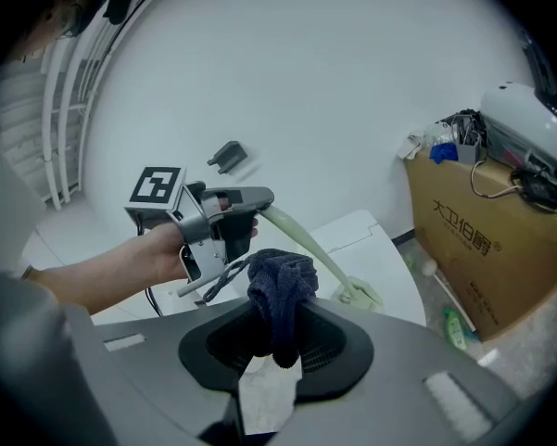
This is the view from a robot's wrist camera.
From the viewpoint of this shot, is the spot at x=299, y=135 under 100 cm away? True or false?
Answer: true
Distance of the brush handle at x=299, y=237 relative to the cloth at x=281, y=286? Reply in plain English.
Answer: 12.8 cm
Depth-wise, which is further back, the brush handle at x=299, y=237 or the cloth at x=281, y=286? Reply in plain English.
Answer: I think the brush handle.
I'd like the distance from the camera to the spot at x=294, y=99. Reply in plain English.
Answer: 52.0 cm from the camera.
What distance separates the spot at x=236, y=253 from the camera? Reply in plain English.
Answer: 21.0 cm from the camera.
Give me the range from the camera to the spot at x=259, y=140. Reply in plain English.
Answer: It's roughly 64.2 cm from the lens.
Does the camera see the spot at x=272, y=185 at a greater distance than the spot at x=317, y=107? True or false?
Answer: true
